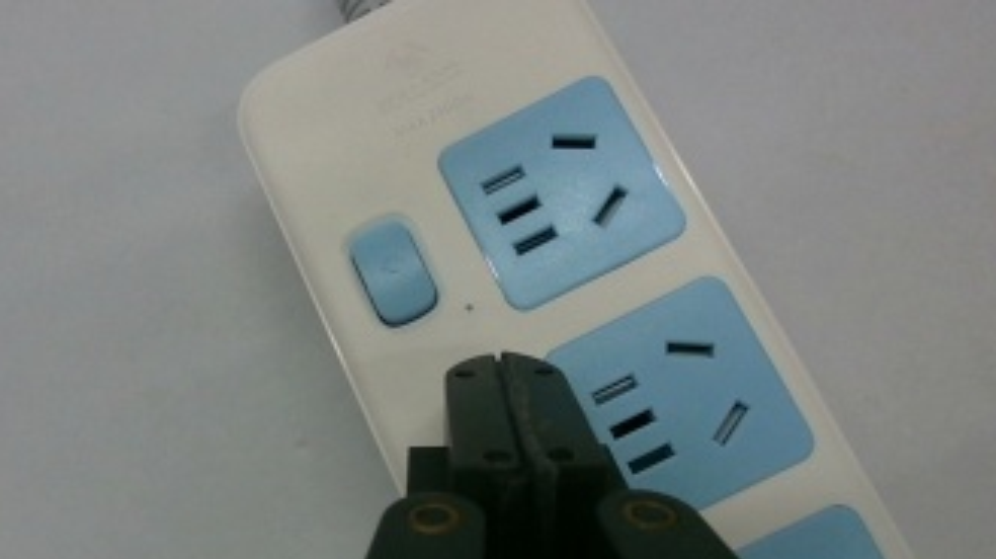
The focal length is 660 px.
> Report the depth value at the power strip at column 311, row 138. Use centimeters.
12 centimeters
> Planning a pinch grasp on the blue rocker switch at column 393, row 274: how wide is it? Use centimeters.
1 centimeter
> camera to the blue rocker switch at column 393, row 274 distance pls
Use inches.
5 inches
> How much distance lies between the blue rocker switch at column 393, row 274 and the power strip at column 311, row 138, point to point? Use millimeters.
32 millimeters
